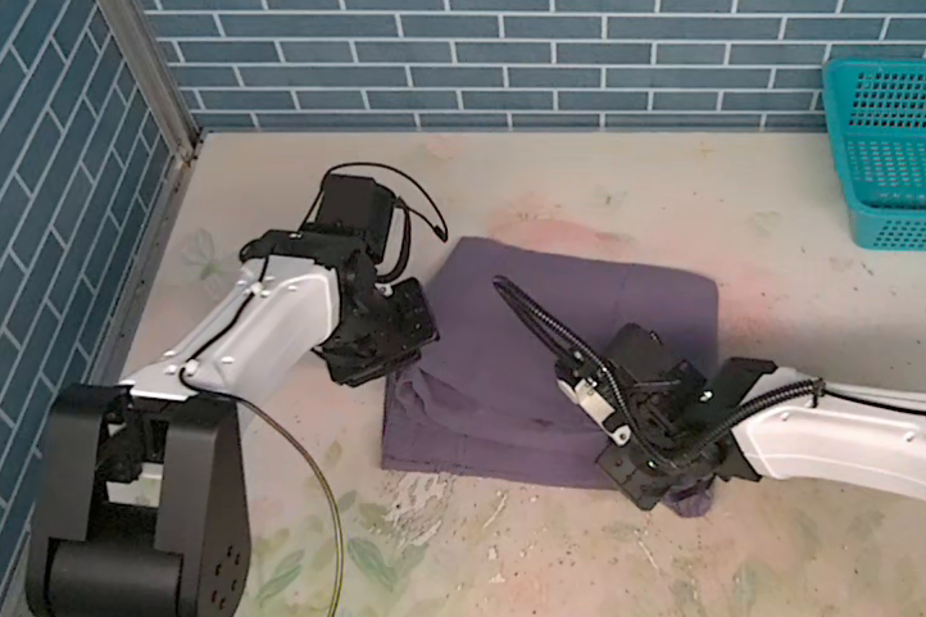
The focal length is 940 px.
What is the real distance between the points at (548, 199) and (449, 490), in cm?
38.7
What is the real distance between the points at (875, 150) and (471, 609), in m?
0.745
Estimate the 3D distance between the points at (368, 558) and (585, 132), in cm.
61.2
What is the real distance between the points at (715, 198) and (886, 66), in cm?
26.8
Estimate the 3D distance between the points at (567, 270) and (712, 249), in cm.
17.5
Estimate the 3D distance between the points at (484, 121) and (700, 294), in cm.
39.9
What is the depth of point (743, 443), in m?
0.648
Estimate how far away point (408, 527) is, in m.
0.900
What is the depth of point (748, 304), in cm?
106.6
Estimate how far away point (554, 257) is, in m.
1.115
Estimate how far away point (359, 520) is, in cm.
90.7
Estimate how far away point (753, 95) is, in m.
1.229
